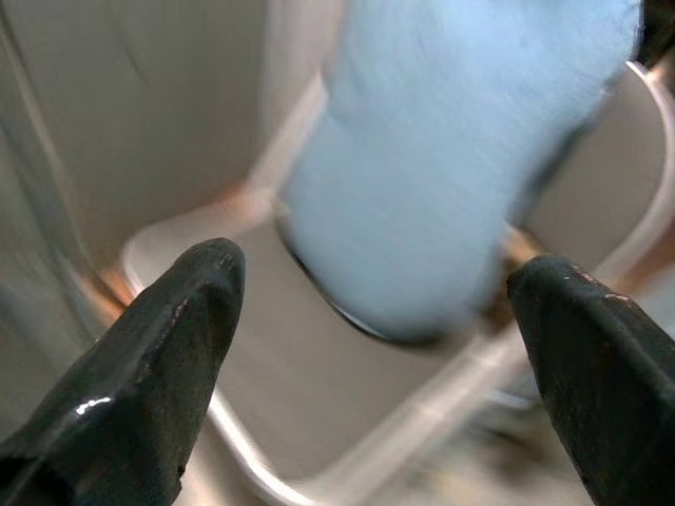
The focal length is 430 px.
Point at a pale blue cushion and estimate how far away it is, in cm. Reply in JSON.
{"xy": [464, 147], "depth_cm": 40.5}
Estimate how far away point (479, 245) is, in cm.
42.5
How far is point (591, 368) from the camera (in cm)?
7.2
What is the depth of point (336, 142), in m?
0.485
